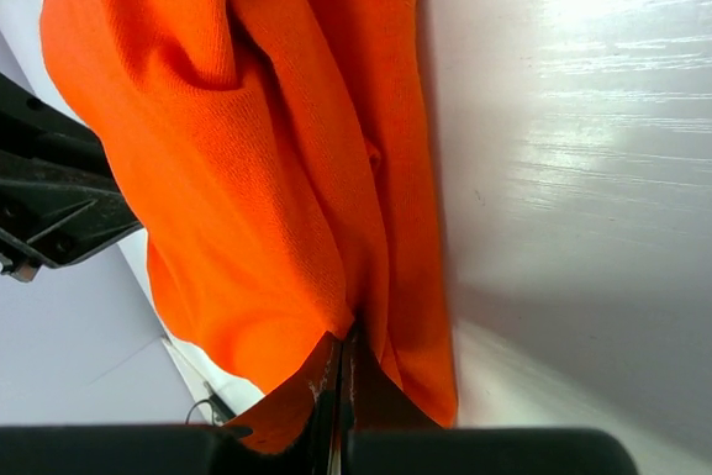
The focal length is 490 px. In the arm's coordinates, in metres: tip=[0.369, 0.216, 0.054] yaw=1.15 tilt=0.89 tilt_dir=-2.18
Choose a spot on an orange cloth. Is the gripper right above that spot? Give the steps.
Orange cloth: at (253, 104)
Going straight down, the gripper lands at: (410, 298)
Offset right in the picture ≈ -0.018 m
Offset up in the picture ≈ 0.070 m
Picture right, in the arm's axes = (cos(yaw), sin(yaw)) = (cos(1.15), sin(1.15)) = (0.408, 0.913)
Picture up, in the arm's axes = (-sin(yaw), cos(yaw)) = (-0.913, 0.408)
Move = offset right * picture right + offset up * picture up = -0.018 * (0.408, 0.913) + 0.070 * (-0.913, 0.408) = (-0.071, 0.012) m
Goal = tip + move = (0.369, 0.216) + (-0.071, 0.012) = (0.298, 0.228) m
Length of the move = sqrt((-0.071)^2 + 0.012^2) = 0.072 m
Lined up (within 0.02 m)? 0.072 >= 0.02, so no
